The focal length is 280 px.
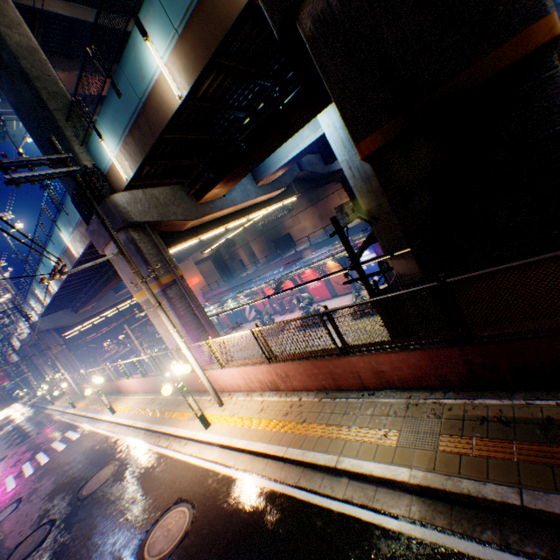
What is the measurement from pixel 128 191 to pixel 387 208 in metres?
13.1

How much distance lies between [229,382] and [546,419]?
8486mm

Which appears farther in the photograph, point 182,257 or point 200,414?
point 182,257

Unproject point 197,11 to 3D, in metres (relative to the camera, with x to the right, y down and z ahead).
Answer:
(-2.18, -7.06, 7.37)

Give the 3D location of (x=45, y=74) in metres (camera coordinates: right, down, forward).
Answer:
(-10.40, -9.12, 12.45)

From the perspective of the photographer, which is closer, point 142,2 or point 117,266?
point 117,266

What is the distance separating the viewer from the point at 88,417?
1839 cm

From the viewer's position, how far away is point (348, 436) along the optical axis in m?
5.71

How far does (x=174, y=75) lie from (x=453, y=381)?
36.0ft

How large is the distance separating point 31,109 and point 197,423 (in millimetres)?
15538

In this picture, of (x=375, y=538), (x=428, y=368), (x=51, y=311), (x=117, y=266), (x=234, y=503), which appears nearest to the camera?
(x=375, y=538)

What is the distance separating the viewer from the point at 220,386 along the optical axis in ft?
35.0

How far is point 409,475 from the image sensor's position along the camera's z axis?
4.39 meters

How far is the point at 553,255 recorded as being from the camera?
12.2 ft

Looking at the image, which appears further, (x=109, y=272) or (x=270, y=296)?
(x=109, y=272)

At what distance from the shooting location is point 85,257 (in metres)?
19.9

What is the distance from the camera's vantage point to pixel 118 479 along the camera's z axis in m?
9.23

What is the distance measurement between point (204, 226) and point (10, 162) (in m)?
10.0

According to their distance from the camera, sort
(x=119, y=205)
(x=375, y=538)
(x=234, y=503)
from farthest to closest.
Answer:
1. (x=119, y=205)
2. (x=234, y=503)
3. (x=375, y=538)

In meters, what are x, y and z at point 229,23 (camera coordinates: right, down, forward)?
(-1.27, -6.46, 7.04)

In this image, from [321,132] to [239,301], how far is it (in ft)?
108

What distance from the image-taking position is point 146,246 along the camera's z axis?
1327cm

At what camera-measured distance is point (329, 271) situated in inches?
1309
